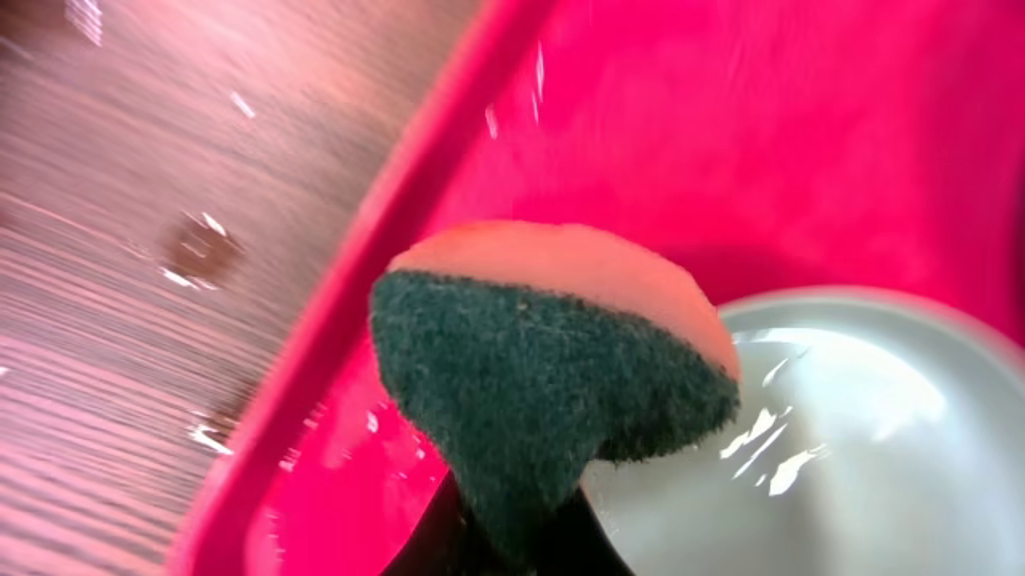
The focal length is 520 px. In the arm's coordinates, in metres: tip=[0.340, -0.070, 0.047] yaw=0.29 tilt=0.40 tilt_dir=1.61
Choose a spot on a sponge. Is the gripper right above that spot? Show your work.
Sponge: at (545, 368)
Where the gripper would land: (508, 473)
Offset right in the picture ≈ 0.002 m
Offset up in the picture ≈ 0.024 m
Picture right, in the arm's axes = (cos(yaw), sin(yaw)) = (cos(0.29), sin(0.29)) = (0.958, 0.286)
Picture up, in the arm's axes = (-sin(yaw), cos(yaw)) = (-0.286, 0.958)
Move = offset right × picture right + offset up × picture up = 0.002 × (0.958, 0.286) + 0.024 × (-0.286, 0.958) = (-0.005, 0.024) m
Goal = tip + move = (0.340, -0.070) + (-0.005, 0.024) = (0.335, -0.046) m
Distance to move = √((-0.005)² + 0.024²) = 0.025 m
Lined up (within 0.02 m)? 0.025 ≥ 0.02, so no
